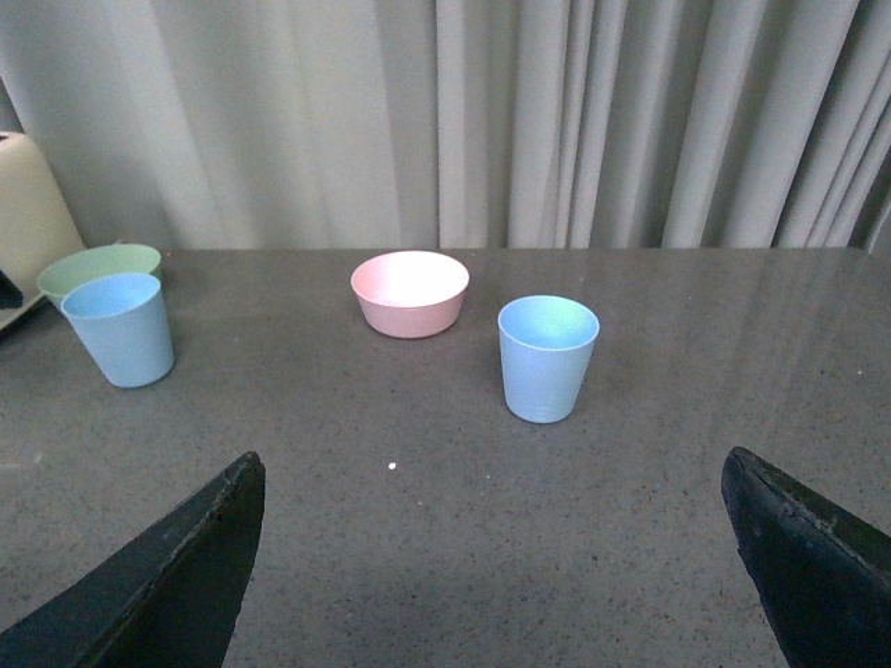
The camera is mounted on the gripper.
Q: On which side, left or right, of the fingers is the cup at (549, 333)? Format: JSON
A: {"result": "right"}
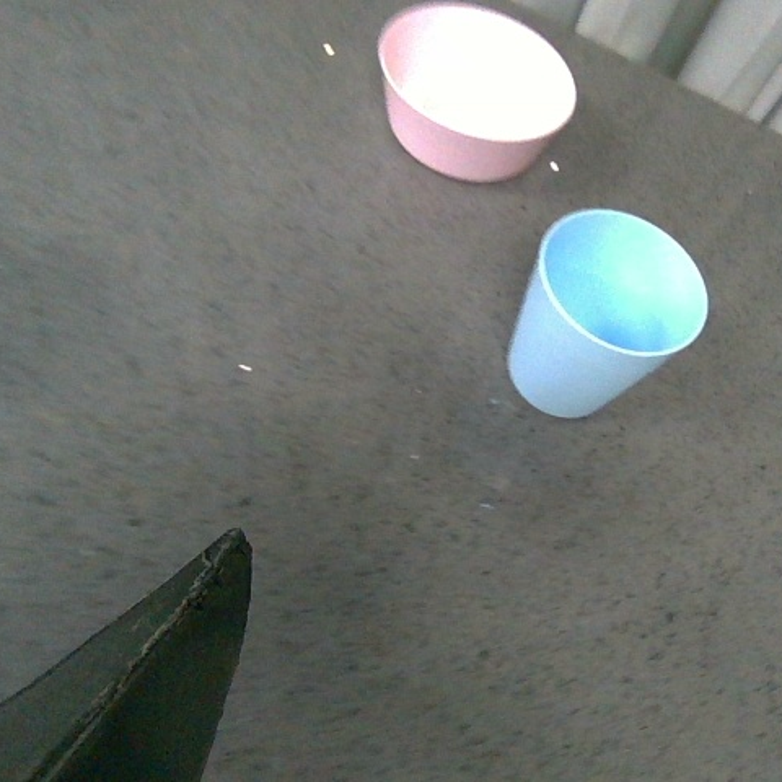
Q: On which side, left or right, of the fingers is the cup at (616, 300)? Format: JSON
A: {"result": "right"}
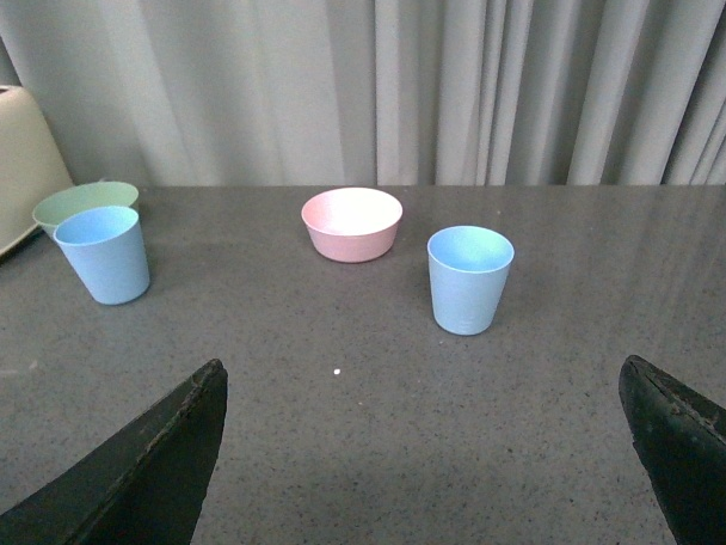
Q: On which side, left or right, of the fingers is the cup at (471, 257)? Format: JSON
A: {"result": "right"}
